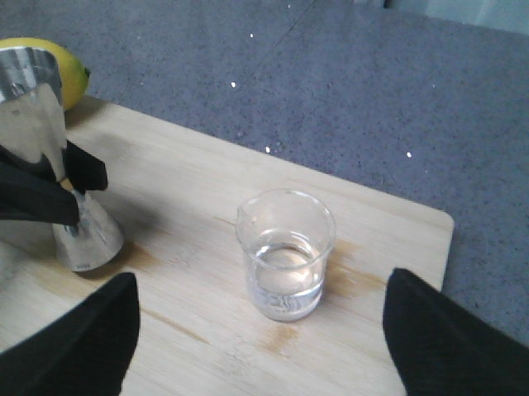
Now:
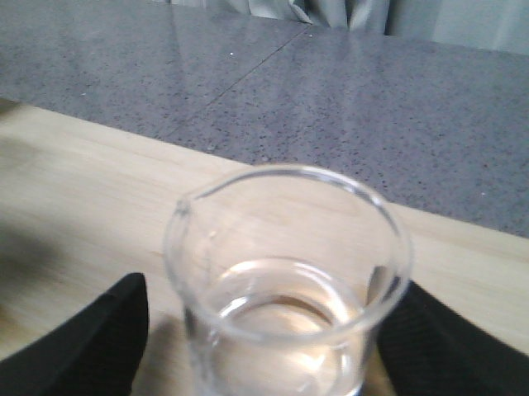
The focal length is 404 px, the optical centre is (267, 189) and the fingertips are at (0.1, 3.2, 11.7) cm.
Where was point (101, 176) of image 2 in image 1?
[174, 165]
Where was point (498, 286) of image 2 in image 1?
[408, 239]
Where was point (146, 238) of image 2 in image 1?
[209, 207]
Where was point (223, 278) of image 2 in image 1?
[257, 237]
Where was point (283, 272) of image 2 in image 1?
[285, 235]
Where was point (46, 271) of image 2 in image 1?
[157, 227]
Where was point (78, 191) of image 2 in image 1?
[163, 176]
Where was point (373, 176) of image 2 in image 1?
[352, 158]
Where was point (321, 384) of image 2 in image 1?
[305, 285]
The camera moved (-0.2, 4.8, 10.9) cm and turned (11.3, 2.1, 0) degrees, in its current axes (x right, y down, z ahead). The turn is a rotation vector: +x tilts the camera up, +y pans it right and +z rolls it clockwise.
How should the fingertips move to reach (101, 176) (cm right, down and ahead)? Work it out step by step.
In image 1: (174, 165)
Lens distortion: small
Corrected for the turn = (174, 165) rotated by (-11.3, -2.1, 0) degrees = (157, 245)
Disparity in y = 245 − 176 = 69 px
Pixels from centre = 245 − 189 = 56 px
Depth = (focal length × move down − pixels from centre × move ahead) / disparity = (404 × 4.8 − 56 × 10.9) / 69 = (1939.2 − 610.4) / 69 = 1328.8 / 69 = 19.3 cm
Right of the camera = (x − centre x) × depth / focal length = (101 − 267) × 19.3 / 404 = -7.9 cm
Down from the camera = (y − centre y) × depth / focal length = (176 − 189) × 19.3 / 404 = -0.6 cm
From the fingertips = (right, down, depth) − fingertips = (-7.9, -0.6, 19.3) − (0.1, 3.2, 11.7) = (-8.0, -3.8, 7.6) cm
Between the fingers? no
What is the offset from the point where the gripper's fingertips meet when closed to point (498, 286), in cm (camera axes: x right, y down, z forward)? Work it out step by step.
In image 1: (408, 239)
Lens distortion: small
Corrected for the turn = (408, 239) rotated by (-11.3, -2.1, 0) degrees = (398, 322)
Disparity in x = 398 − 498 = -100 px
Pixels from centre = 398 − 267 = 131 px
Depth = (focal length × move right − pixels from centre × move ahead) / disparity = (404 × (-0.2) − 131 × 10.9) / (-100) = (-80.8 − 1427.9) / (-100) = -1508.7 / (-100) = 15.1 cm
Right of the camera = (x − centre x) × depth / focal length = (498 − 267) × 15.1 / 404 = 8.6 cm
Down from the camera = (y − centre y) × depth / focal length = (286 − 189) × 15.1 / 404 = 3.6 cm
From the fingertips = (right, down, depth) − fingertips = (8.6, 3.6, 15.1) − (0.1, 3.2, 11.7) = (8.5, 0.4, 3.4) cm
Between the fingers? no
